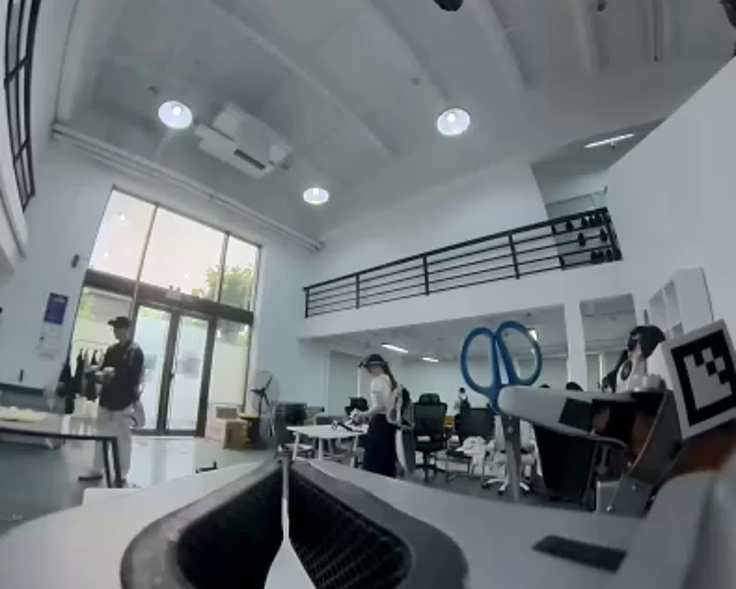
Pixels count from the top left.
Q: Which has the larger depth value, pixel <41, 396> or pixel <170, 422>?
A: Pixel <170, 422>.
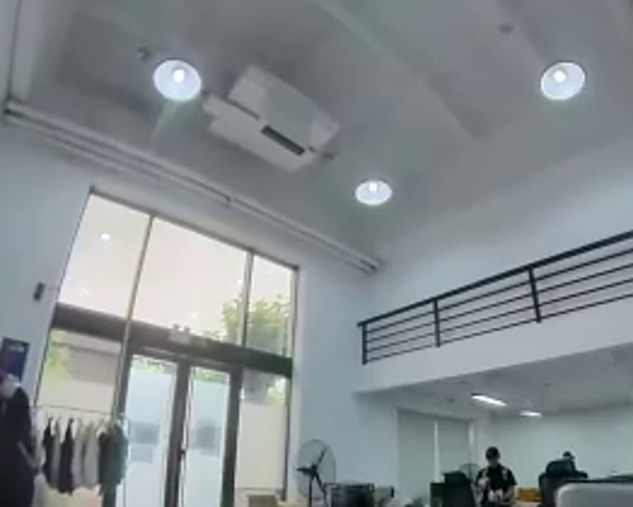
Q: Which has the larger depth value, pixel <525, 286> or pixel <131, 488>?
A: Pixel <525, 286>.
